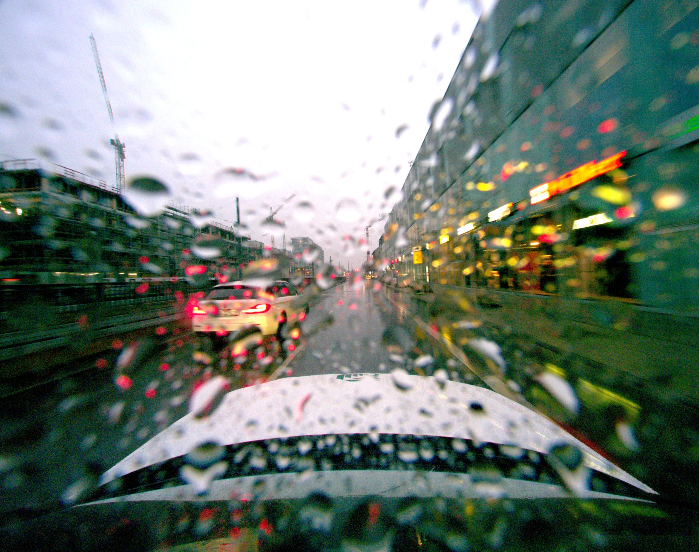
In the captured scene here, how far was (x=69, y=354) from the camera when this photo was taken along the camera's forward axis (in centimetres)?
431

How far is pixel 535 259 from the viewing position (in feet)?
63.3

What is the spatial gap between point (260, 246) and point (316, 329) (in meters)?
26.8

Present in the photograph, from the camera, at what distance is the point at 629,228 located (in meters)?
7.84

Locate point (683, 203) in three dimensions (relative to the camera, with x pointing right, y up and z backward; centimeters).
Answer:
(851, 181, -677)

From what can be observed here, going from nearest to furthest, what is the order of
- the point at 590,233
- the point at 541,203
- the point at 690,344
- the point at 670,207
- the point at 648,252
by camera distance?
the point at 690,344
the point at 670,207
the point at 648,252
the point at 590,233
the point at 541,203

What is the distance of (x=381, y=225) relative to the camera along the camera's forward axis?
63.7ft

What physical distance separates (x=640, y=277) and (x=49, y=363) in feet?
45.8

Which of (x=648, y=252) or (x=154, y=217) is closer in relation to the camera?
(x=648, y=252)

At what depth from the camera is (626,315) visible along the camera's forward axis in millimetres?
7160

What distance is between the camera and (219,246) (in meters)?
22.1

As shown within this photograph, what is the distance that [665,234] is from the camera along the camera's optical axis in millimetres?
7203

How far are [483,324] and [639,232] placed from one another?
5519 mm

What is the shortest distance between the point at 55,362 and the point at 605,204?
1944 cm

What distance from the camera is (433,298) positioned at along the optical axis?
52.9 ft

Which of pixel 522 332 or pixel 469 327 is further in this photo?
pixel 469 327

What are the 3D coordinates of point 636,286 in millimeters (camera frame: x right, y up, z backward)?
(8609, -348, -7980)

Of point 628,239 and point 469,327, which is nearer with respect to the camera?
point 469,327

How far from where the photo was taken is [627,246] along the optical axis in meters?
8.11

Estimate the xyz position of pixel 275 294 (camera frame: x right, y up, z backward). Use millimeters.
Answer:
(-1702, -430, -5655)

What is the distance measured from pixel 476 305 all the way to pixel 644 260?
5136mm

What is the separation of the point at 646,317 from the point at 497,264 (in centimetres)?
934

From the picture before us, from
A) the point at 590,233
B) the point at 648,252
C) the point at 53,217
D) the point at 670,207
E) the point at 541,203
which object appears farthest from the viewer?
the point at 53,217
